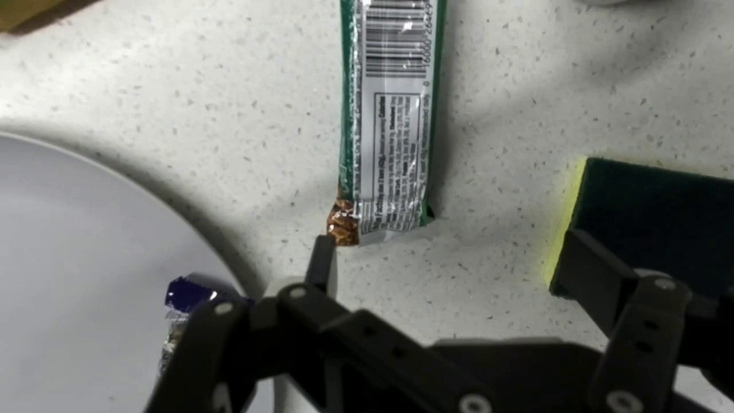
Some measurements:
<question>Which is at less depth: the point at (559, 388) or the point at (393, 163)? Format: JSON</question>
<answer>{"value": "point at (559, 388)"}</answer>
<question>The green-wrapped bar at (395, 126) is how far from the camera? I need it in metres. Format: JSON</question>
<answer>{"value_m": 0.186}</answer>
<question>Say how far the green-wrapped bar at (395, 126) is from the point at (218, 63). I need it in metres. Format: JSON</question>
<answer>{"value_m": 0.087}</answer>
